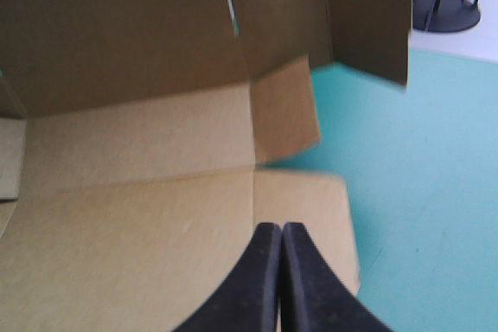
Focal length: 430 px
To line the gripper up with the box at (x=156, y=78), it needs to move 121 millimeters to the left.
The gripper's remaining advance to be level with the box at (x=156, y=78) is 321 millimeters.
